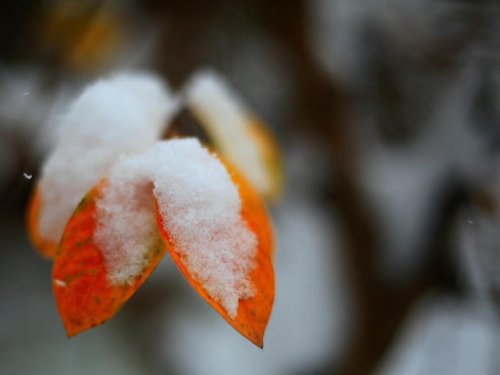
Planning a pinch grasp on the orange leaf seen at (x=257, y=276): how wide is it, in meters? 0.024 meters
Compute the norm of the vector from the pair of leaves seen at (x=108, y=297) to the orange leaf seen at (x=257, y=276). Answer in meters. 0.041 meters
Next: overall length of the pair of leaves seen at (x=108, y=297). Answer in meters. 0.060 meters
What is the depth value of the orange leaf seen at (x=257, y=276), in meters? 0.145 meters
